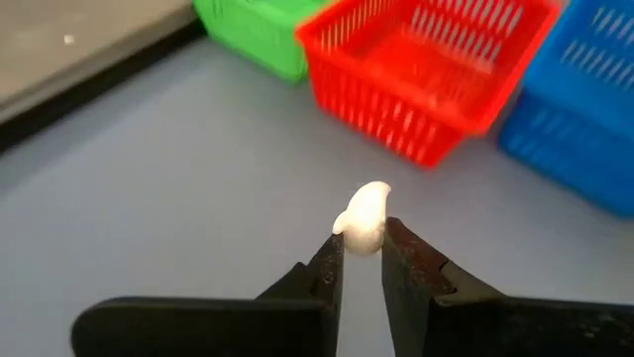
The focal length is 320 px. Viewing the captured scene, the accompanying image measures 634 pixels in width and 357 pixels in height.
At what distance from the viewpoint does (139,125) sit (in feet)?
0.666

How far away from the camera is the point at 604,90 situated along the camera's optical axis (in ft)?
0.826

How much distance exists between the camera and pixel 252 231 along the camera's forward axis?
17.1cm

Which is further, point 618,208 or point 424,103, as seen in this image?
point 618,208

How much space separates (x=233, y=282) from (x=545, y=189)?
0.194 metres

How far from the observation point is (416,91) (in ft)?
0.771

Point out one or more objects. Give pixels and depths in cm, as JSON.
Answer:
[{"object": "red basket", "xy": [421, 68], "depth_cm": 24.9}]

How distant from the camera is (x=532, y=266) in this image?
0.172m

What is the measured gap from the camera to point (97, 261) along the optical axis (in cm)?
15.8

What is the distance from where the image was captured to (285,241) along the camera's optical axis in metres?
0.170

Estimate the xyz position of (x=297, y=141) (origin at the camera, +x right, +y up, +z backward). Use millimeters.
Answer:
(-14, 26, -206)

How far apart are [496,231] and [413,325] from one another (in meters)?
0.140

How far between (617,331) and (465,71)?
254mm

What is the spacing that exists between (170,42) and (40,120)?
99mm

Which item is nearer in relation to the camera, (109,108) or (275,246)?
(275,246)

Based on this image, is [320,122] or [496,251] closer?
[496,251]

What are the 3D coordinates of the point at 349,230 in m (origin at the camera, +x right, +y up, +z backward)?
(0.010, -0.016, -0.106)

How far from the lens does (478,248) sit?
0.175 m
